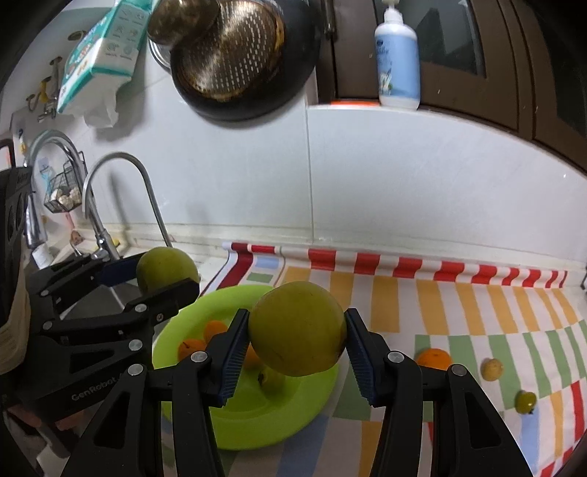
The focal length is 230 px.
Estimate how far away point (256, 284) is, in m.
0.315
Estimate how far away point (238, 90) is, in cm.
22.1
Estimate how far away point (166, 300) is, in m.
0.120
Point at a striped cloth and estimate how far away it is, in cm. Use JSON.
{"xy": [455, 323], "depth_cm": 24.1}
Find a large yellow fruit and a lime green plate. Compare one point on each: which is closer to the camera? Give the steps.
Large yellow fruit: pixel (296, 325), depth ≈ 8.9 cm
Lime green plate: pixel (253, 419), depth ≈ 16.7 cm
Compare the depths: 8.9 < 16.7
Closer to the camera: large yellow fruit
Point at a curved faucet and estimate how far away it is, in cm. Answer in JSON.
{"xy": [119, 155], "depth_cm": 20.2}
